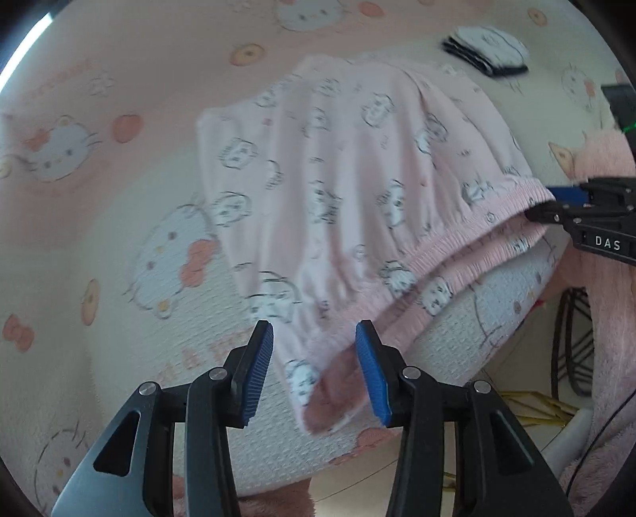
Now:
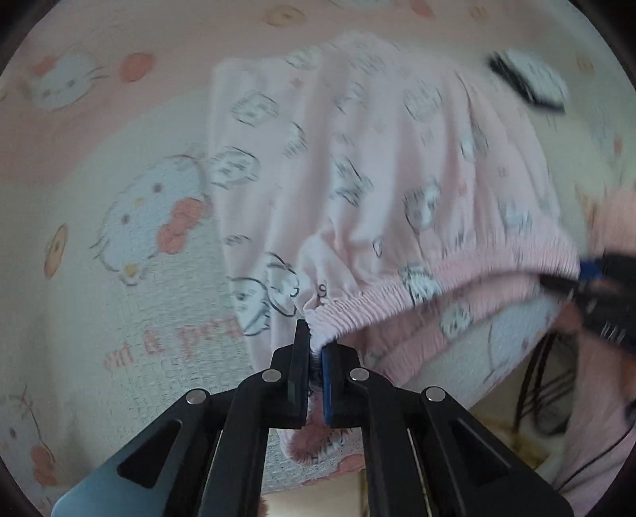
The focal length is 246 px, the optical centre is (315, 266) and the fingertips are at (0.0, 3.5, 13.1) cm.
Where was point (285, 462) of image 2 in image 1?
[310, 442]
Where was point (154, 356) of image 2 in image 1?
[192, 370]
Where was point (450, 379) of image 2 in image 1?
[444, 350]
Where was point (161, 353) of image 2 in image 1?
[198, 366]
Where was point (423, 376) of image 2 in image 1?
[415, 351]
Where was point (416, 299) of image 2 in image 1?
[396, 294]
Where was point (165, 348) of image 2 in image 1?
[201, 362]
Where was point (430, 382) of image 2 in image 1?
[424, 357]
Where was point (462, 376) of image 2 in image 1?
[455, 346]
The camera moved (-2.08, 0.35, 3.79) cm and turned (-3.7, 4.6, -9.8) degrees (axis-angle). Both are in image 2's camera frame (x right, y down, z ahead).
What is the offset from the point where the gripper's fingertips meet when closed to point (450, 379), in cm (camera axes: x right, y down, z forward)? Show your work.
Same point in image 1: (444, 350)
Lens distortion: too large to triangulate
Depth by eye ≈ 15.3 cm
Right of the camera ≈ 10.4 cm
Down from the camera ≈ 8.7 cm
From the fingertips = (right, down, depth) - fingertips = (10.4, 8.7, 15.3) - (0.0, 3.5, 13.1) = (10.4, 5.2, 2.2) cm
Would the fingertips close on that exact spot? no
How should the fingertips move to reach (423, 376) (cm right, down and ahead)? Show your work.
Same point in image 1: (415, 351)
Lens distortion: too large to triangulate
Depth by eye ≈ 15.4 cm
Right of the camera ≈ 7.8 cm
Down from the camera ≈ 8.0 cm
From the fingertips = (right, down, depth) - fingertips = (7.8, 8.0, 15.4) - (0.0, 3.5, 13.1) = (7.8, 4.5, 2.3) cm
Would the fingertips close on that exact spot? no
